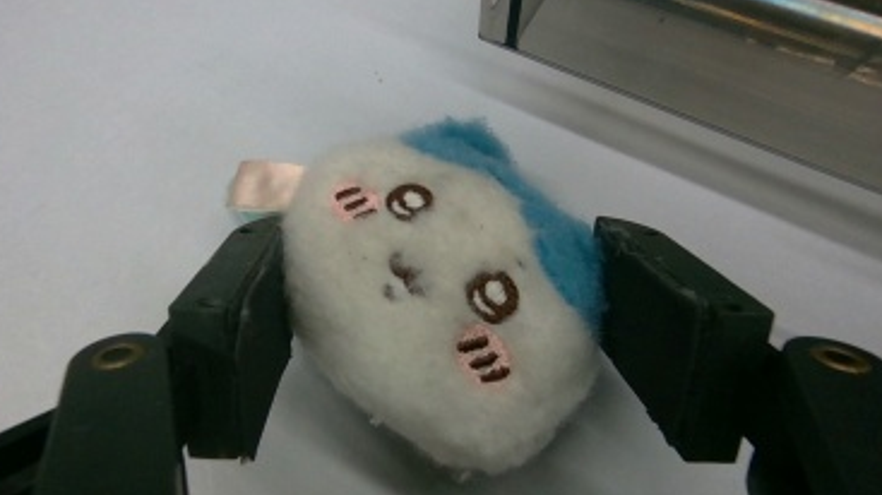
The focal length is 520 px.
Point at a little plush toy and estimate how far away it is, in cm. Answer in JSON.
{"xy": [443, 287], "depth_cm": 6.9}
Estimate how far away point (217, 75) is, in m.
0.148
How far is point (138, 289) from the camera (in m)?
0.122
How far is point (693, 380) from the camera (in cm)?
6.5
